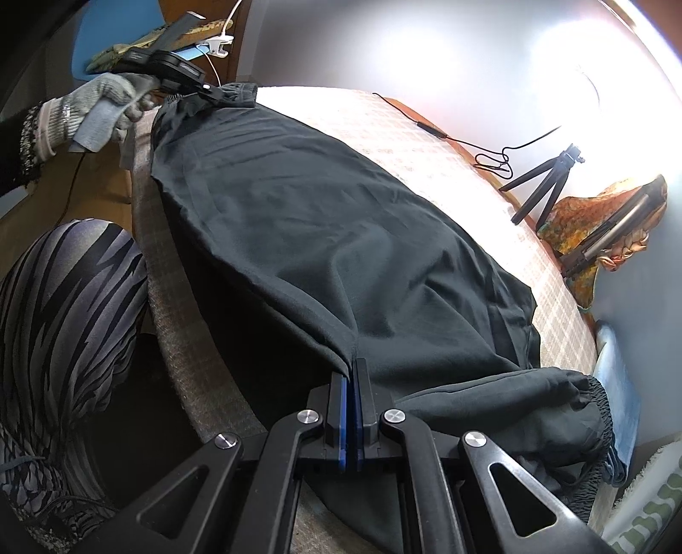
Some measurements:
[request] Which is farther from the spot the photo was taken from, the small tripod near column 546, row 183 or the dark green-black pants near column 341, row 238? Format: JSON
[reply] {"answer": "small tripod"}
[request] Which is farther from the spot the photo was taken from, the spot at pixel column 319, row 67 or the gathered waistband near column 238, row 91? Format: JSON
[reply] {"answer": "spot at pixel column 319, row 67"}
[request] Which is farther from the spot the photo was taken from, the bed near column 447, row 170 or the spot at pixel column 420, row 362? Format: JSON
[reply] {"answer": "bed near column 447, row 170"}
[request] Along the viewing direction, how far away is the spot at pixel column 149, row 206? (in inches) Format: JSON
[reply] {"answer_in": 7.8}
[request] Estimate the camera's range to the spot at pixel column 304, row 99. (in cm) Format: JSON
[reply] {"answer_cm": 39.5}
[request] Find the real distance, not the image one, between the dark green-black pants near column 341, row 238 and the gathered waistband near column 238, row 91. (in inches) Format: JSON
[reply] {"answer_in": 11.9}
